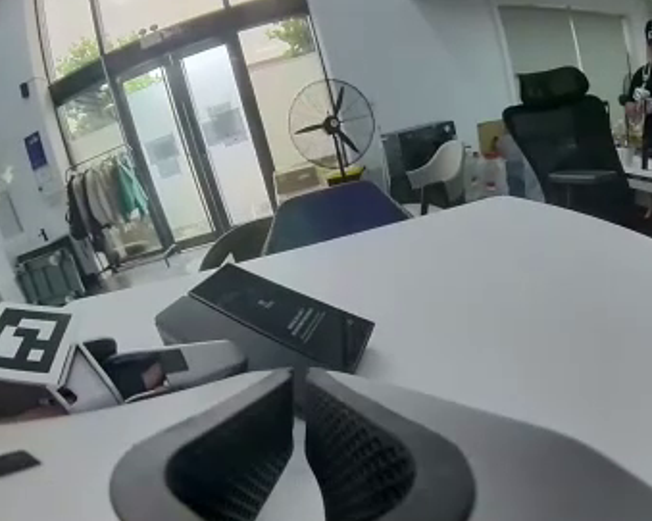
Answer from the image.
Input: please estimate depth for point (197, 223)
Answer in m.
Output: 3.54 metres
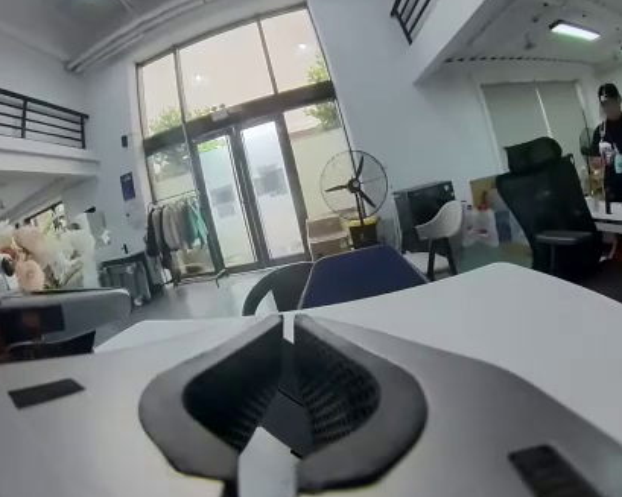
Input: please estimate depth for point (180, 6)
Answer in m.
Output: 2.09 metres
